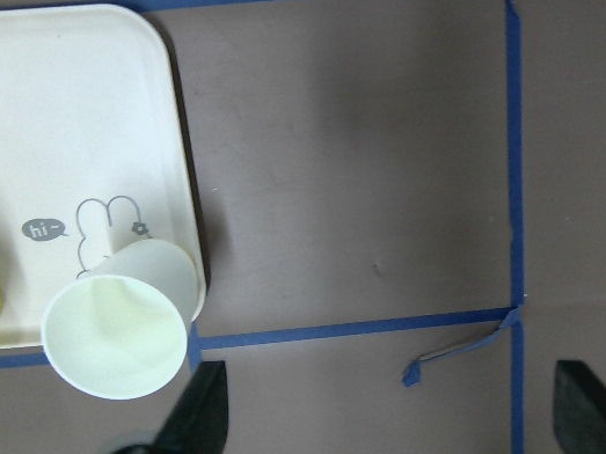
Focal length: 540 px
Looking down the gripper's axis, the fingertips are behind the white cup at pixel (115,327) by 18.5 cm.
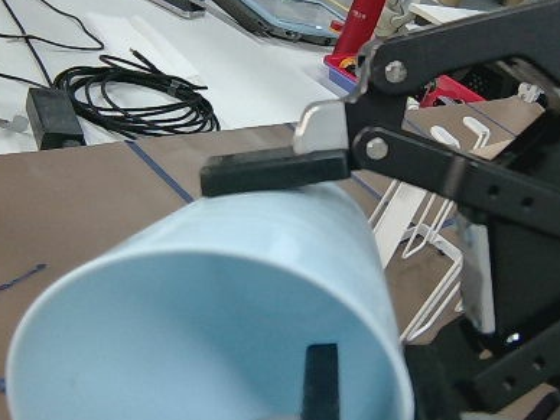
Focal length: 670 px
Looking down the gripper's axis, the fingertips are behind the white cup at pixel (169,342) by 2.5 cm.
